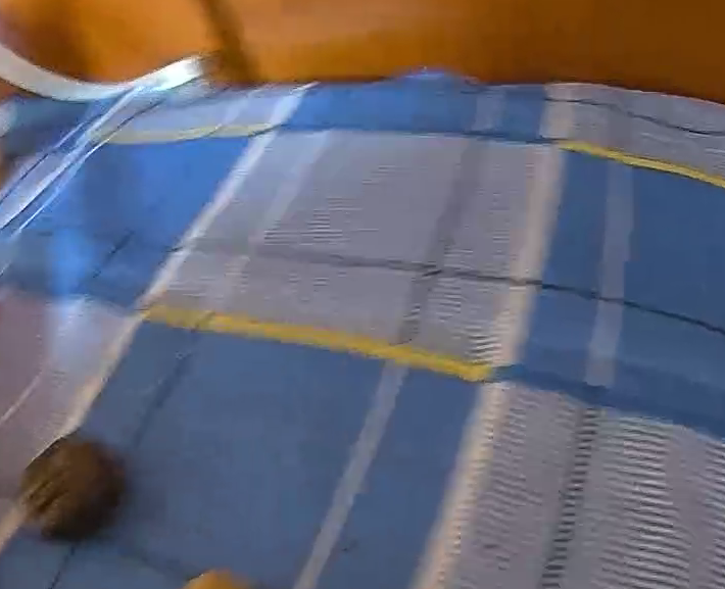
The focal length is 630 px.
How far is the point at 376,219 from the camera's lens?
311 millimetres

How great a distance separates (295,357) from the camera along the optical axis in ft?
0.85

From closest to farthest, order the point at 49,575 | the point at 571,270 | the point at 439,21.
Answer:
the point at 49,575
the point at 571,270
the point at 439,21

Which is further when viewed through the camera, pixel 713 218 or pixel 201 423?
pixel 713 218

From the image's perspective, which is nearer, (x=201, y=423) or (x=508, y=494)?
(x=508, y=494)

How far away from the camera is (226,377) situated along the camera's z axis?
0.855 feet

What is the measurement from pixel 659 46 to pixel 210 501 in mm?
370

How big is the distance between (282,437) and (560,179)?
0.19m

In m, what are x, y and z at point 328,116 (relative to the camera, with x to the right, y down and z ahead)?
(-0.018, -0.114, 0.390)

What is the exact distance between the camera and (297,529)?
206 mm

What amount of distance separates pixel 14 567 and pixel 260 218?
21.1 cm

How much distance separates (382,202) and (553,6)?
18.6cm

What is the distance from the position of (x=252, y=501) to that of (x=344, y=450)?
0.04 m

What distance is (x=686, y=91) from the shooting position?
0.36m

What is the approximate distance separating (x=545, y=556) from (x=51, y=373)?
24.0cm

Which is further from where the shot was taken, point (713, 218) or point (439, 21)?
point (439, 21)

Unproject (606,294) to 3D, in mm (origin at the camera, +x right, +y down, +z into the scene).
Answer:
(103, -5, 253)

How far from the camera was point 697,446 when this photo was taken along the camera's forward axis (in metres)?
0.20

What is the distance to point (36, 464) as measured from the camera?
8.68 inches

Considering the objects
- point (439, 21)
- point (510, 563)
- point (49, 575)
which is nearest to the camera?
point (510, 563)

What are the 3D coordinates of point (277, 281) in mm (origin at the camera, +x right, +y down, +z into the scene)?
(-40, -6, 295)

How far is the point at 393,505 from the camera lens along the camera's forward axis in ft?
0.68

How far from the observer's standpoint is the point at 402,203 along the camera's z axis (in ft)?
1.04
